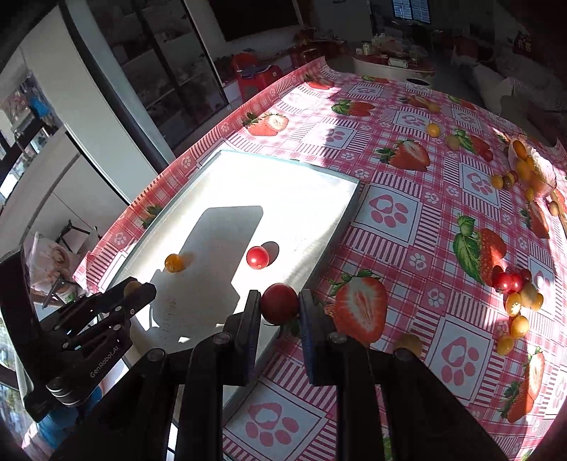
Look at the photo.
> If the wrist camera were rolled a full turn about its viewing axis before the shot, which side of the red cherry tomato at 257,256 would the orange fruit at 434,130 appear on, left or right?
right
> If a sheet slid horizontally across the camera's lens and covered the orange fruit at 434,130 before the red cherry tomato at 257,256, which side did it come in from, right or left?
right
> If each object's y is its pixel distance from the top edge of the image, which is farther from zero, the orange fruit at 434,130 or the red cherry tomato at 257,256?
the red cherry tomato
